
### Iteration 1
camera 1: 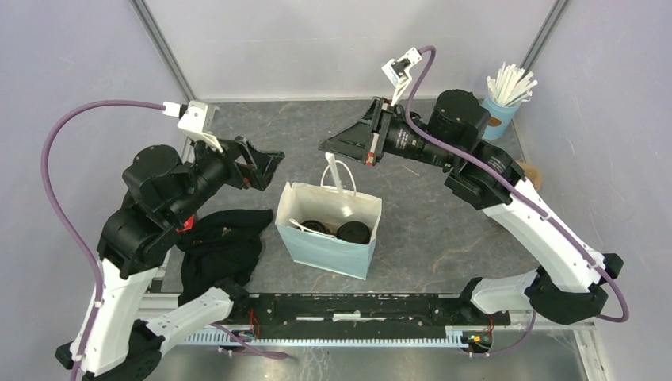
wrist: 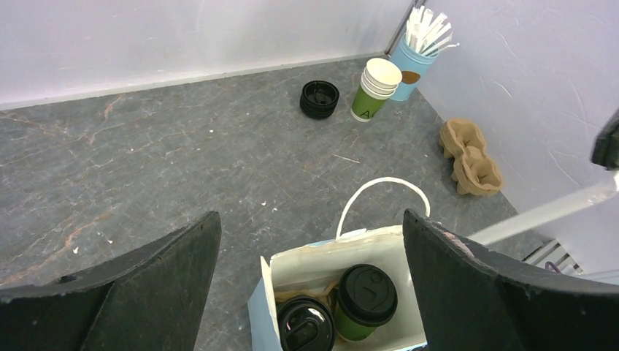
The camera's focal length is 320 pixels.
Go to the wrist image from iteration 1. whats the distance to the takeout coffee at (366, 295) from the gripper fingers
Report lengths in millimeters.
Roughly 335 millimetres.

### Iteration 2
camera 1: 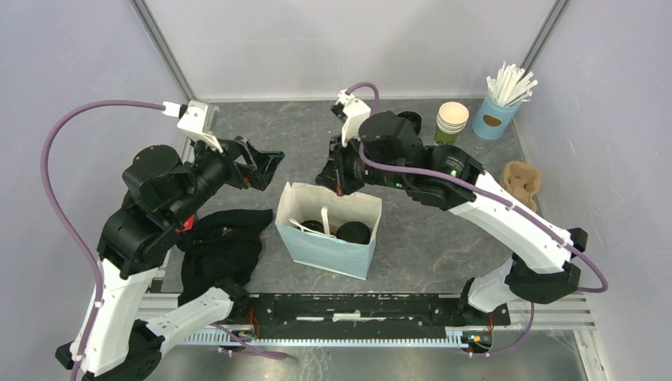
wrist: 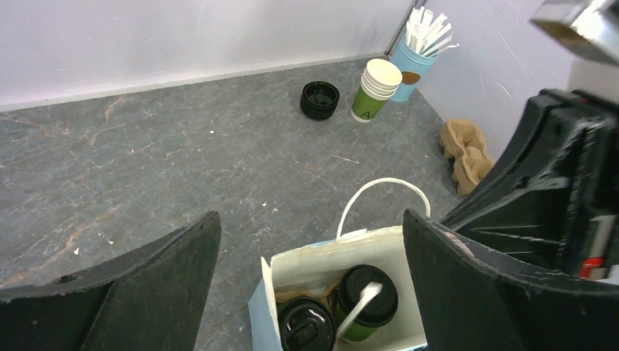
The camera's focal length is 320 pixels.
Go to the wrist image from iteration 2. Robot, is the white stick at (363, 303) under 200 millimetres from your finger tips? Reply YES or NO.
NO.
